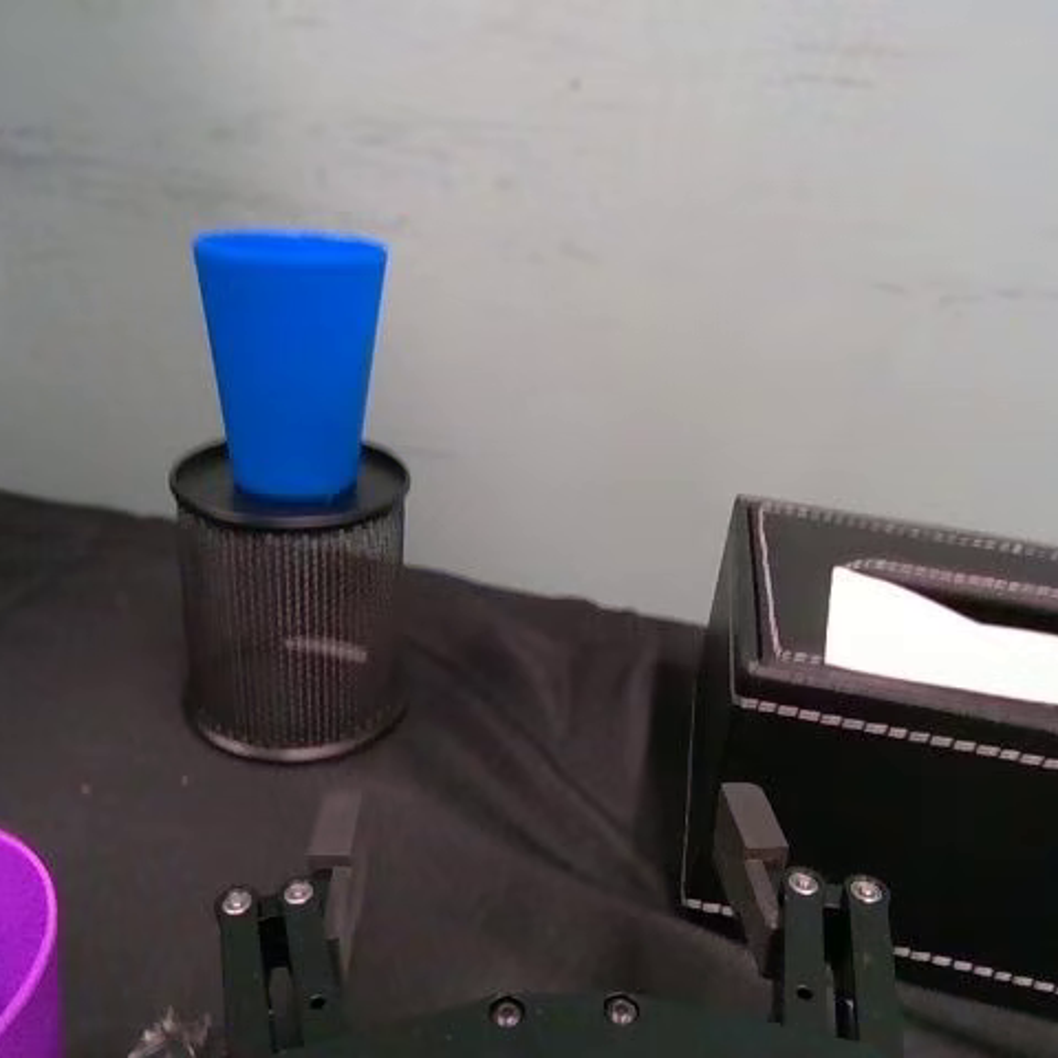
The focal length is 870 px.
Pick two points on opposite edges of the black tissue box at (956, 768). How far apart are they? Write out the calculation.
Physical span ~ 14.2 cm
Opposite edges: (920, 981), (996, 538)
Span in pixels = sqrt((996 - 920)**2 + (981 - 538)**2) = 449 px
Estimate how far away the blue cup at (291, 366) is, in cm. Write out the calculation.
Physical span ~ 5.0 cm
Opposite edges: (214, 366), (369, 366)
Span in pixels = 369 - 214 = 155 px
Distance from the camera = focal length * physical span / span in pixels = 870 * 5.0 / 155 = 28.1 cm
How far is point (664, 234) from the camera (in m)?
0.64
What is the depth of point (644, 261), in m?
0.65
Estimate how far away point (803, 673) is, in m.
0.22
